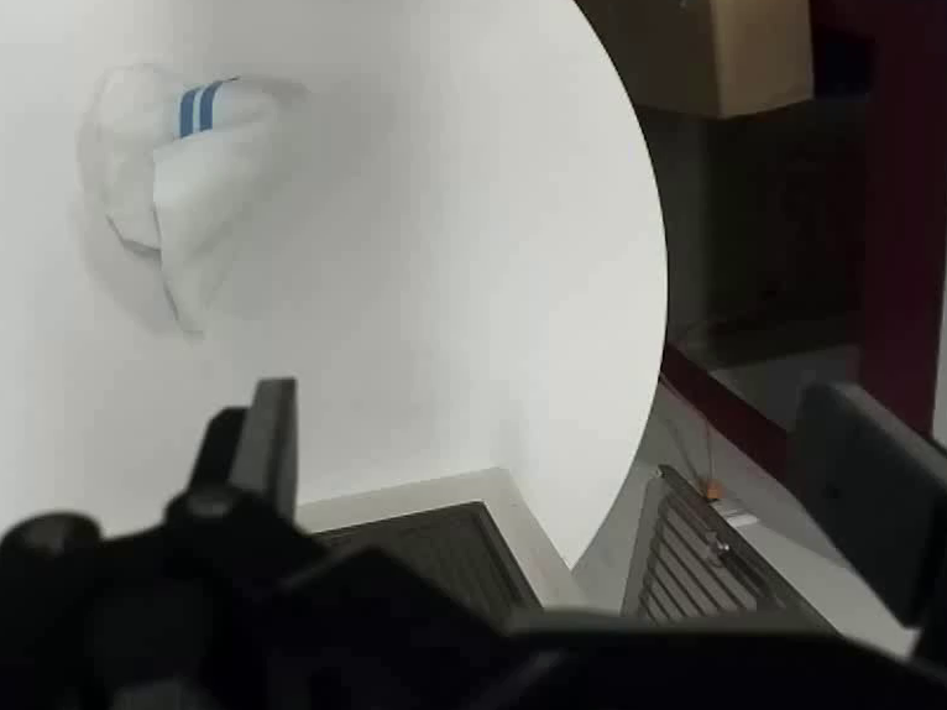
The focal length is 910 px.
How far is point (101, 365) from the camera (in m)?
0.78
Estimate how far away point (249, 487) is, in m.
0.12
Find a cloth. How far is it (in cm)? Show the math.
Pixel: (187, 153)
Edge pixels: (85, 124), (247, 210)
Apparent span = √((247 − 85)² + (210 − 124)²) = 183 px
True span ≈ 14.5 cm
Depth = focal length × true span ÷ apparent span = 910 × 14.5 ÷ 183 = 72.1 cm
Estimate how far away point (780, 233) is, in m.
1.75
